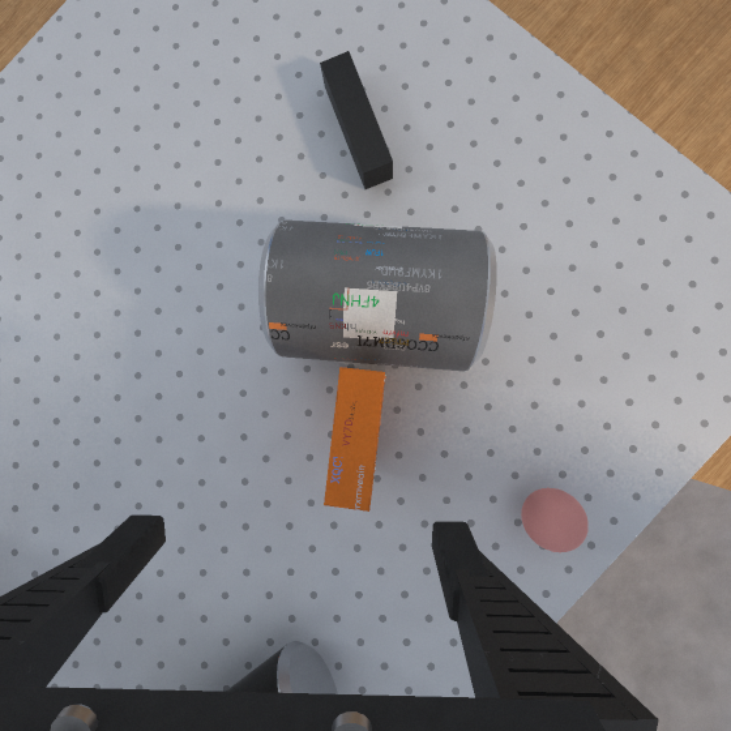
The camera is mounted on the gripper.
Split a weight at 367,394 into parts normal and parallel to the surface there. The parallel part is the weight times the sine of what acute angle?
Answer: 0 deg
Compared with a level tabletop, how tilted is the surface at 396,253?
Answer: 20 deg
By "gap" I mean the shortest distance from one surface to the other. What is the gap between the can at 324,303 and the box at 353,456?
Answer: 0.5cm
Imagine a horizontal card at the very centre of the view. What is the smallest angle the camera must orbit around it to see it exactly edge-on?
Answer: 86 deg
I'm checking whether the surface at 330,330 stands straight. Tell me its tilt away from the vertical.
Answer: 49 deg
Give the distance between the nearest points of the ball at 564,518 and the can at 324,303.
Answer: 8.4cm
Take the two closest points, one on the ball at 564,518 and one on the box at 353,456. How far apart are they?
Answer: 8.8cm
